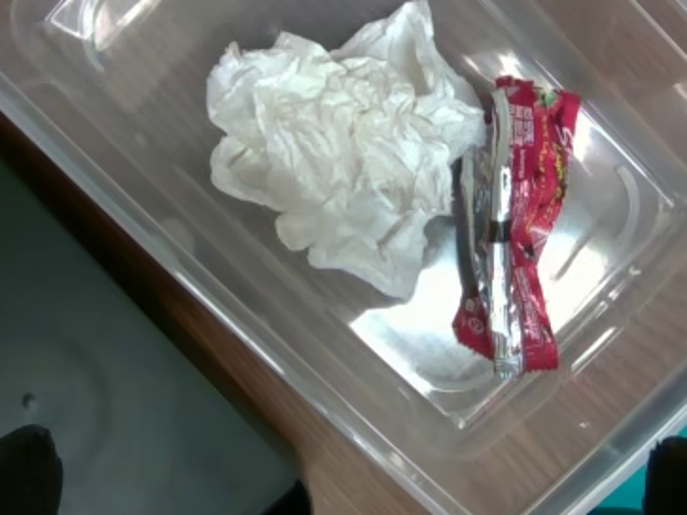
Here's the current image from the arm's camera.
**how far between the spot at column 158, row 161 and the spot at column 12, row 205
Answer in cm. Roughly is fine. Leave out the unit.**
8

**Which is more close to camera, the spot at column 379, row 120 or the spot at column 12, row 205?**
spot at column 379, row 120

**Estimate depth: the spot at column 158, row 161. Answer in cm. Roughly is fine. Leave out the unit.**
31

